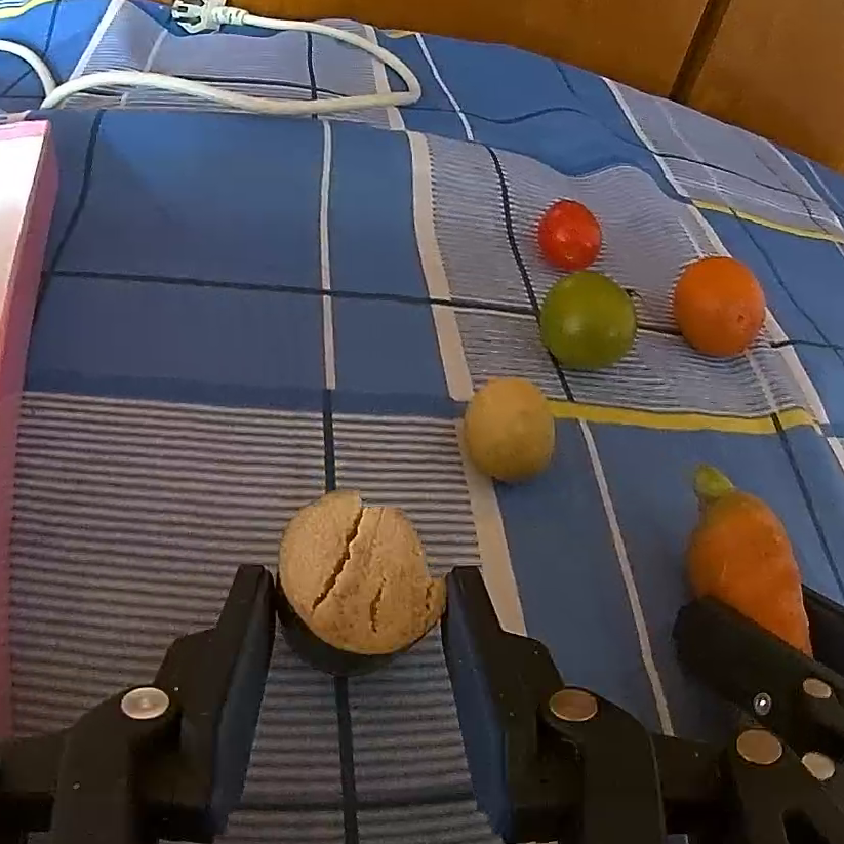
How much is the width of the pale small fruit @ column 505, row 422? Use centimeters.
Answer:
approx. 2.5cm
Which object lies further away from the lens, the pale small fruit @ column 505, row 422 or the red tomato @ column 567, row 232?
Answer:
the red tomato
Give the depth of the small orange fruit @ column 716, row 292 relative to the camera. Use centimeters.
Answer:
approx. 20.6cm
